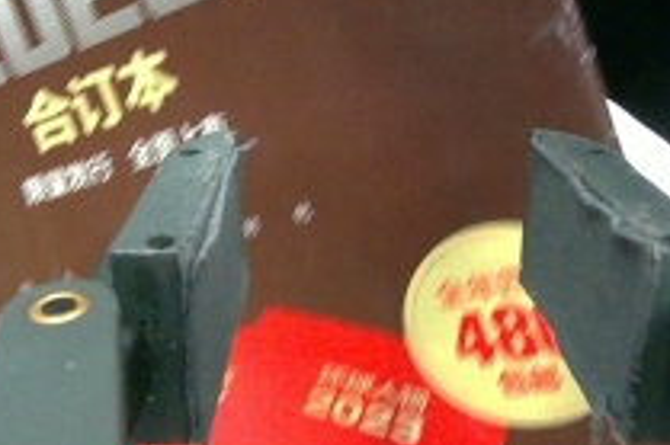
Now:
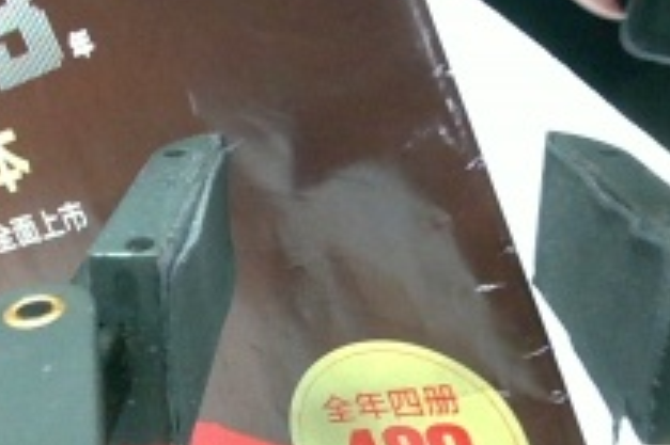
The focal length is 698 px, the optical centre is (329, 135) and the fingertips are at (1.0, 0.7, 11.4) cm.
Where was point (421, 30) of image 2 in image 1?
out of view
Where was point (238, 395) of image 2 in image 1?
[356, 289]
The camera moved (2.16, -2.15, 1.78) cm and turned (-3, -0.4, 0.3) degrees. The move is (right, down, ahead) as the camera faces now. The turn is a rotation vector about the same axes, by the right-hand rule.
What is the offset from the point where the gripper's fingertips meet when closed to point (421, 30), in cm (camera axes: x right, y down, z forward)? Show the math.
In image 1: out of view, so can't triangulate
Estimated depth ≈ 10.5 cm
Right of the camera = (x - centre x) * depth / focal length = (421 - 329) * 10.5 / 698 = 1.4 cm
Down from the camera = (y - centre y) * depth / focal length = (30 - 135) * 10.5 / 698 = -1.6 cm
Offset = (right, down, depth) - fingertips = (1.4, -1.6, 10.5) - (1.0, 0.7, 11.4) = (0.4, -2.3, -0.9) cm
Would closing now pinch that exact spot? no
